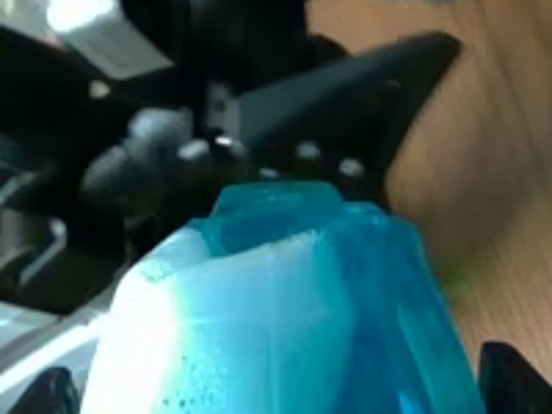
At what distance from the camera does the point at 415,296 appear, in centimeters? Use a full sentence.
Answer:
The point at 415,296 appears at a camera distance of 9.3 centimeters.
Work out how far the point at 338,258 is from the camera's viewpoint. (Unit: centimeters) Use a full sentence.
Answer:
In camera coordinates, the point at 338,258 has a depth of 9.2 centimeters.
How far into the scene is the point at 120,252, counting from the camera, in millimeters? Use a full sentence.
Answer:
Relative to the camera, the point at 120,252 sits at a depth of 421 millimeters.
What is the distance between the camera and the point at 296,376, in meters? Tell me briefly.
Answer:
The point at 296,376 sits 0.081 meters from the camera.
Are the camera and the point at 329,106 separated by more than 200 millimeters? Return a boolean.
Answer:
True
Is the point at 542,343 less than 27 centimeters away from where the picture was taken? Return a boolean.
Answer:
False
